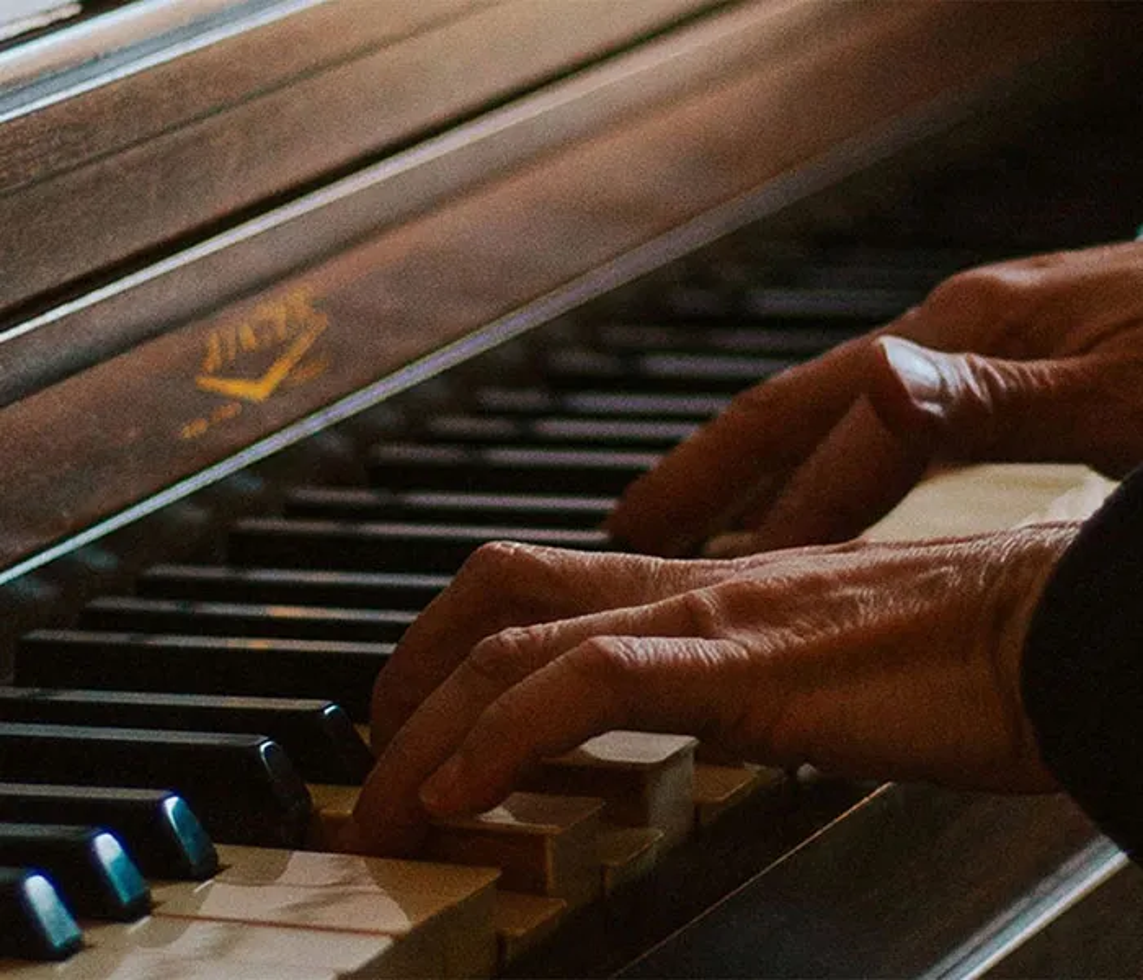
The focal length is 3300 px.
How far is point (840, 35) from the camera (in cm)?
93.4
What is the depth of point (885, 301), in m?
0.910
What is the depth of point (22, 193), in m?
0.644
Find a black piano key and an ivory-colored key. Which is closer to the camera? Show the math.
Black piano key: pixel (382, 544), depth ~ 72.3 cm
Ivory-colored key: pixel (355, 904), depth ~ 54.7 cm
Compare the depths: 54.7 < 72.3
Closer to the camera: ivory-colored key
